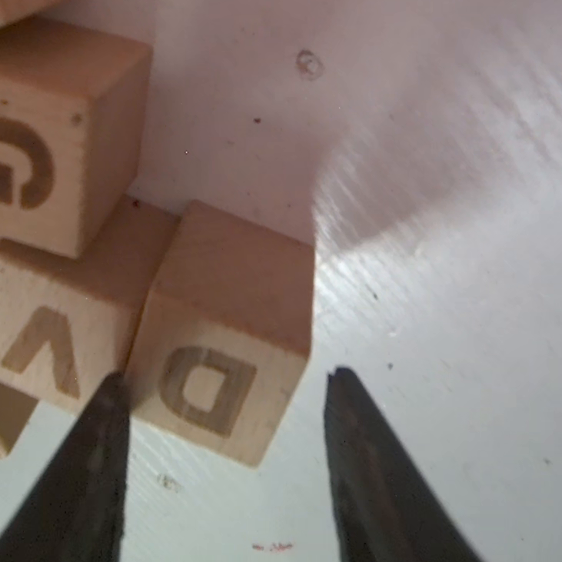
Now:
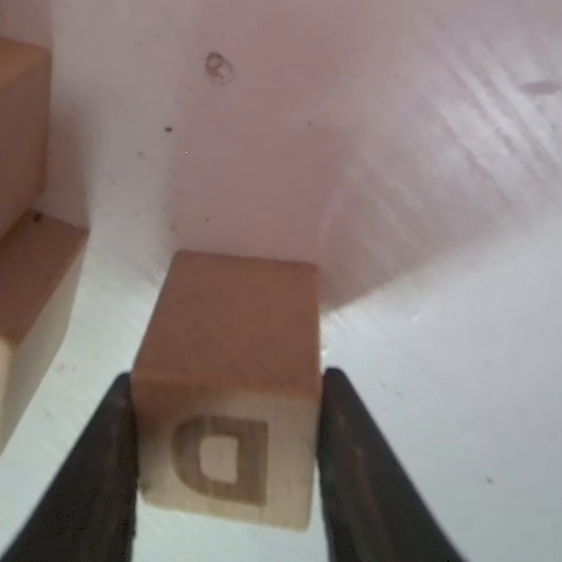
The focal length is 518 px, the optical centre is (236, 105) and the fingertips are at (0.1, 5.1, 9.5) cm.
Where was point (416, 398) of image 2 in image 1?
[480, 380]
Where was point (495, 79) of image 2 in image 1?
out of view
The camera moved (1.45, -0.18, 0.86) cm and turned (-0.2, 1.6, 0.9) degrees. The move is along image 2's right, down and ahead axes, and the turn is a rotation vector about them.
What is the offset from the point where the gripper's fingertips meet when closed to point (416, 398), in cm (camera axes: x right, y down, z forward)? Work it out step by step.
In image 1: (480, 380)
Lens distortion: small
Corrected for the turn = (480, 380) rotated by (0.2, -1.6, -0.9) degrees = (466, 371)
Shift in x = 466 - 416 = 50 px
Pixels from centre = 466 - 236 = 230 px
Depth = (focal length * move right - pixels from centre * move ahead) / shift = (518 * 1.45 - 230 * 0.86) / 50 = (751.1 - 197.8) / 50 = 553.3 / 50 = 11.1 cm
Right of the camera: about 3.9 cm
Down from the camera: about 5.9 cm
From the fingertips = (right, down, depth) - fingertips = (3.9, 5.9, 11.1) - (0.1, 5.1, 9.5) = (3.8, 0.8, 1.6) cm
Between the fingers? maybe
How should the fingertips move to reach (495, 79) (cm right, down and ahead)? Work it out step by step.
In image 1: out of view, so can't triangulate
Depth: about 8.8 cm
Right of the camera = (x - centre x) * depth / focal length = (495 - 236) * 8.8 / 518 = 4.4 cm
Down from the camera = (y - centre y) * depth / focal length = (79 - 105) * 8.8 / 518 = -0.4 cm
From the fingertips = (right, down, depth) - fingertips = (4.4, -0.4, 8.8) - (0.1, 5.1, 9.5) = (4.3, -5.5, -0.7) cm
Between the fingers? no
